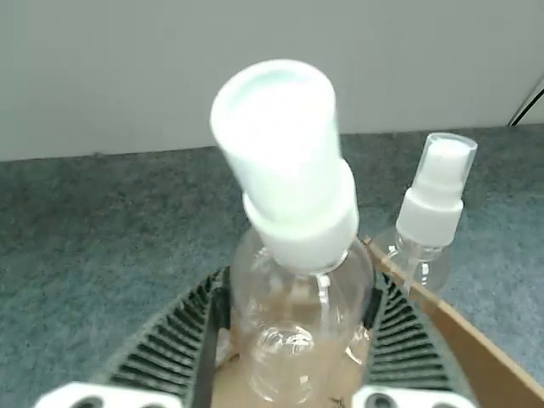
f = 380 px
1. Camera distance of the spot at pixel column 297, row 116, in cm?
5.8 cm
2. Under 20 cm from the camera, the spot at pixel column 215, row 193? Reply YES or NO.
NO
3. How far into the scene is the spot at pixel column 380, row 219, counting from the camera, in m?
0.304 m
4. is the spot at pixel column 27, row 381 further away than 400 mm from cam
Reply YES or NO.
NO
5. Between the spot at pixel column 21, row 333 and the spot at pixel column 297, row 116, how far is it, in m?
0.248 m
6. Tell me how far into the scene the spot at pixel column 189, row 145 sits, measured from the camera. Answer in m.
0.351 m
